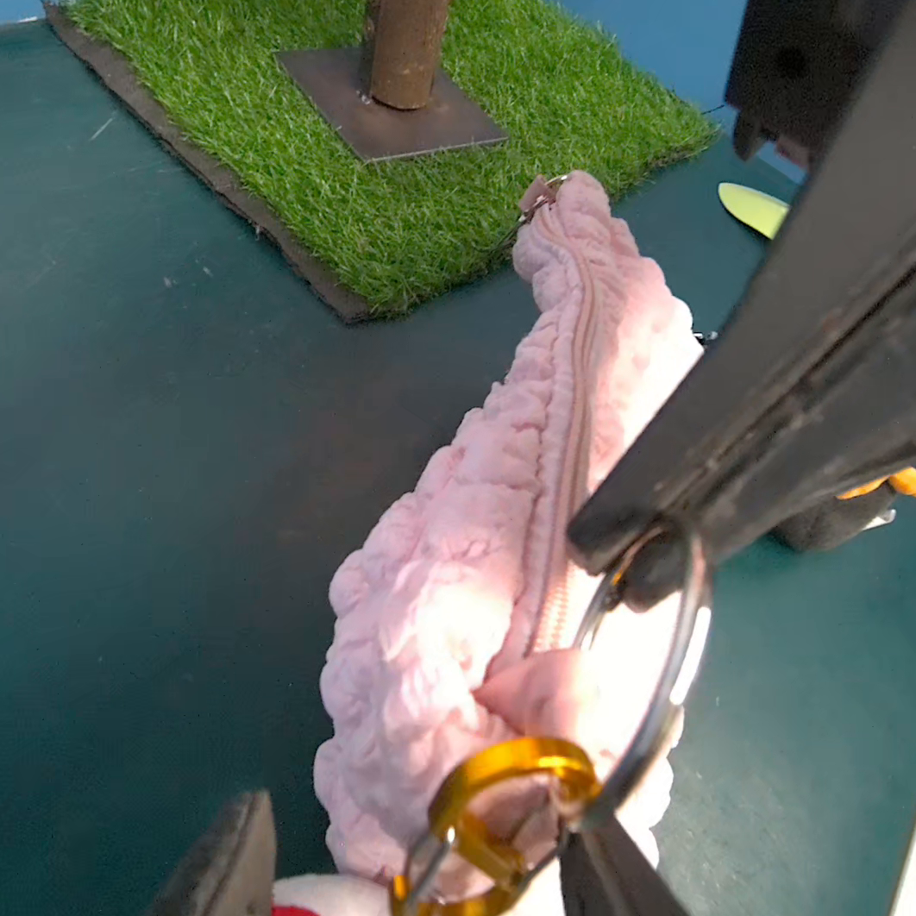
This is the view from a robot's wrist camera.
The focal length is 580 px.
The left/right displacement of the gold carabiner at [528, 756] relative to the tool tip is 1.8 centimetres to the right.
